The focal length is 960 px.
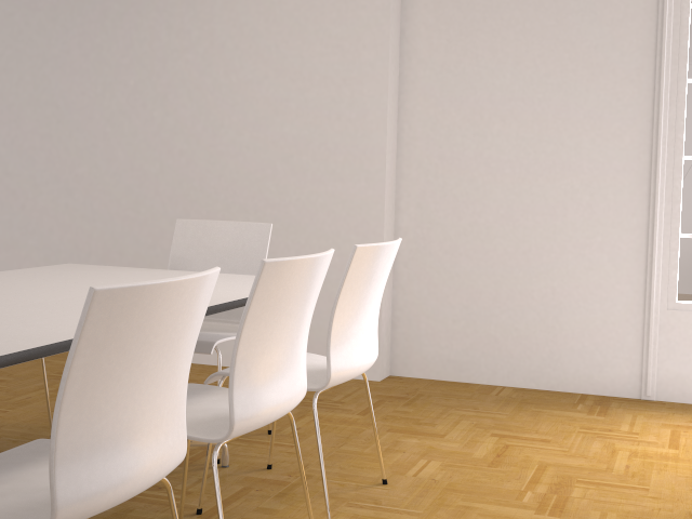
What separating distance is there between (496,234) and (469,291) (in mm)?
360

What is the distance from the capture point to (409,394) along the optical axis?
5.11 m

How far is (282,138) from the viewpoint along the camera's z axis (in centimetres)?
552

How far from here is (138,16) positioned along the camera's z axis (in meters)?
5.80

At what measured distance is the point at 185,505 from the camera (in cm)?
335

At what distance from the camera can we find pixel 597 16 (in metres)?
5.02

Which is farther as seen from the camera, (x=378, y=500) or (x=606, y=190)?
(x=606, y=190)

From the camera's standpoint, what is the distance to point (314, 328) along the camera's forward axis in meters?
5.53

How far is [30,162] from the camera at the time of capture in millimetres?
6146

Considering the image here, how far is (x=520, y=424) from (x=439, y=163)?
1612mm

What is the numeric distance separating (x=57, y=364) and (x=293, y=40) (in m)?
2.32

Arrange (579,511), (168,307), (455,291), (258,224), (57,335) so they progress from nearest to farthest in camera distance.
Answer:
(168,307)
(57,335)
(579,511)
(258,224)
(455,291)

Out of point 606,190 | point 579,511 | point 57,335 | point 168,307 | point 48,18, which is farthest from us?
point 48,18

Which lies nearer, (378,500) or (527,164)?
(378,500)

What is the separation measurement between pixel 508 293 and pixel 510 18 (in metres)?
1.51

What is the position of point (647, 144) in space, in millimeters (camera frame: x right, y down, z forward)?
(1593, -609, 4969)

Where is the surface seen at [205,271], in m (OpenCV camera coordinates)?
(-0.30, 0.03, 2.10)

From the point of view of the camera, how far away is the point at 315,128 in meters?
5.45

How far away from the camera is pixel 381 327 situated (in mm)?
5385

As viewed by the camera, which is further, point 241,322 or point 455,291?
point 455,291

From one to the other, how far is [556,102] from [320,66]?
1.34 metres

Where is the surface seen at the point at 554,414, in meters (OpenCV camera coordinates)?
(1.03, 0.77, 4.71)

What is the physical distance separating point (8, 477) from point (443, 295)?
356 cm
